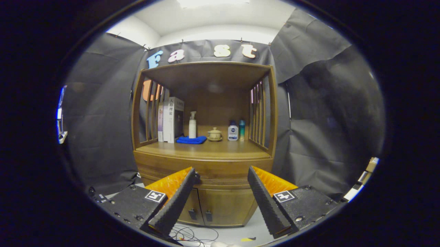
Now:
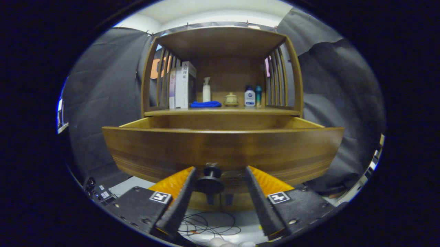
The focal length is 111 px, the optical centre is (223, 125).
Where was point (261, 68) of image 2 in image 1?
[246, 99]
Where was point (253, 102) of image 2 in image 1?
[235, 137]
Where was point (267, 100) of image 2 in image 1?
[249, 134]
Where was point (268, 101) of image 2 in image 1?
[251, 135]
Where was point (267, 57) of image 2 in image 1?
[252, 89]
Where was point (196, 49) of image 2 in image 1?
[182, 82]
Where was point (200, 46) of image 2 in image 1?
[185, 80]
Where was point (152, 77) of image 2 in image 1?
[145, 99]
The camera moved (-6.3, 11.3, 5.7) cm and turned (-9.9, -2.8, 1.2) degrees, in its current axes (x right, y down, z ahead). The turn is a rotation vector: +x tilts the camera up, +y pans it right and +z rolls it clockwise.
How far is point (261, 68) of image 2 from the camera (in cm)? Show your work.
Same point in image 1: (246, 99)
Lens distortion: too large to triangulate
Depth by eye ≈ 59.4 cm
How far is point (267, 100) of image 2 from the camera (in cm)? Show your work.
Same point in image 1: (249, 134)
Lens distortion: too large to triangulate
Depth by eye ≈ 61.9 cm
